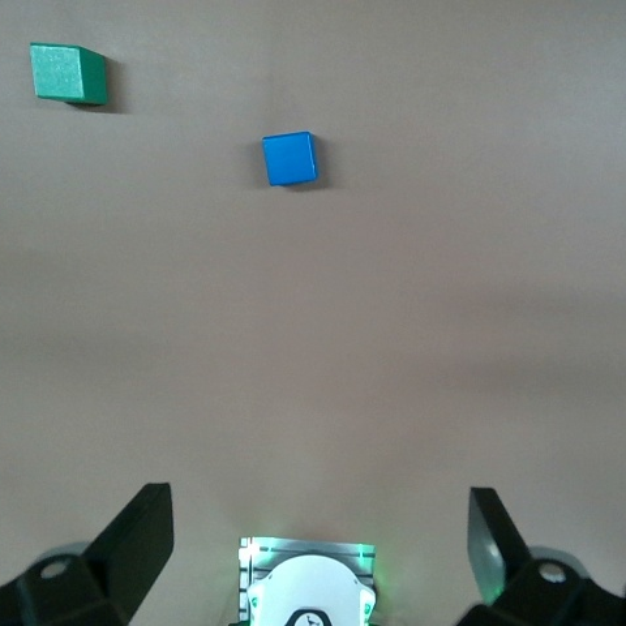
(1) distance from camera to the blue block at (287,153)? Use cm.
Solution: 52.1 cm
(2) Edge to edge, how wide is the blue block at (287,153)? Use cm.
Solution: 5.2 cm
